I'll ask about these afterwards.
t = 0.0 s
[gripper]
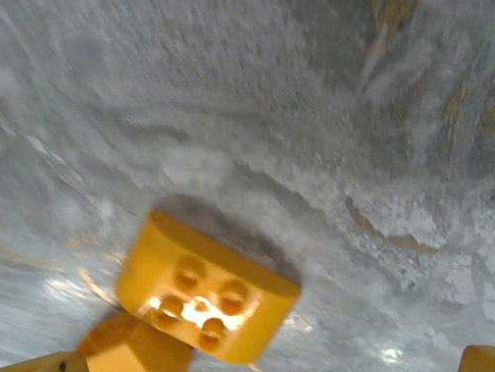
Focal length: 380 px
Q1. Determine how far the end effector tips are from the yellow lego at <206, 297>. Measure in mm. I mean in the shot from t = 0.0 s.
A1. About 40 millimeters

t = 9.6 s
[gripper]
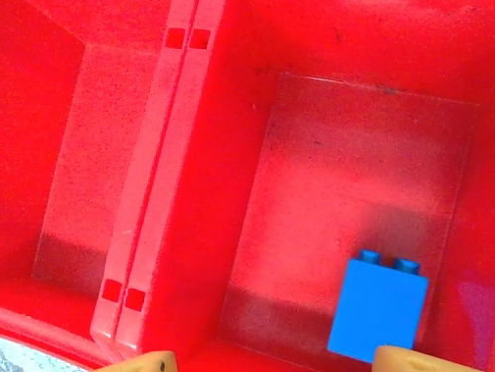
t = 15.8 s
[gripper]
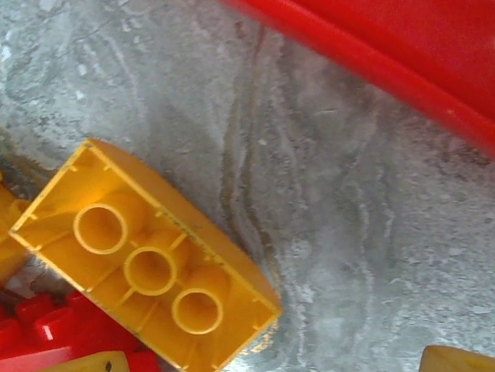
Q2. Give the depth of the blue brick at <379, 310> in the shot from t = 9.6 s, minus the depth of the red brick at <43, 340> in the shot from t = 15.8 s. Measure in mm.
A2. 55 millimeters

